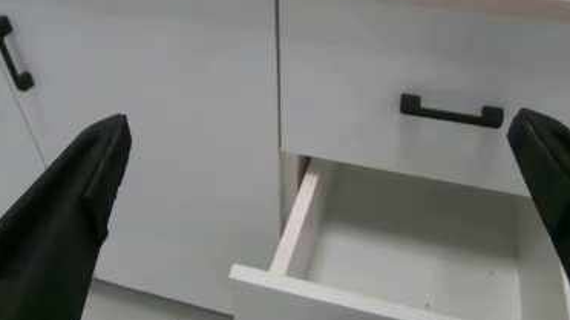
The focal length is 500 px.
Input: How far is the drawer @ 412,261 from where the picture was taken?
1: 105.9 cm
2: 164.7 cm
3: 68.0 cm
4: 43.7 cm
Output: 3: 68.0 cm
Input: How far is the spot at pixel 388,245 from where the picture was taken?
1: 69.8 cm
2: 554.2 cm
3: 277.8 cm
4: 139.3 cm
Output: 1: 69.8 cm
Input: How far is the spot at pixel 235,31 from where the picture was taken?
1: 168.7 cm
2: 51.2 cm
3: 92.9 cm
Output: 2: 51.2 cm
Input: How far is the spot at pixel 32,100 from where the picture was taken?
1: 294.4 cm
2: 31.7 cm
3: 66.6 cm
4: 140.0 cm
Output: 3: 66.6 cm
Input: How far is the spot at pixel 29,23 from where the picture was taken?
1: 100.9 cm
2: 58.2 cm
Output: 2: 58.2 cm
